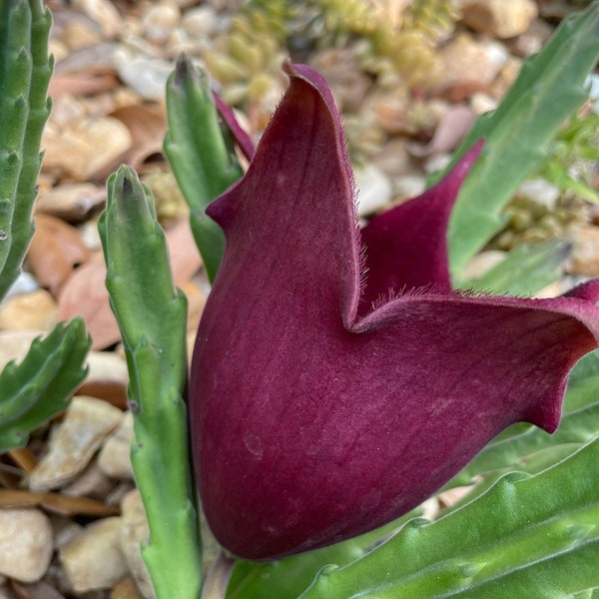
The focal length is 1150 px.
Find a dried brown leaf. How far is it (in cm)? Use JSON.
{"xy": [55, 252], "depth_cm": 34.3}
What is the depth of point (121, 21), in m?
0.463
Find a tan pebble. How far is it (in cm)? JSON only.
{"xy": [74, 442], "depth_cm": 28.8}
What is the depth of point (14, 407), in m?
0.250
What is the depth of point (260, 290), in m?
0.215
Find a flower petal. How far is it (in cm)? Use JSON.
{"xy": [412, 240], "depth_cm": 24.3}
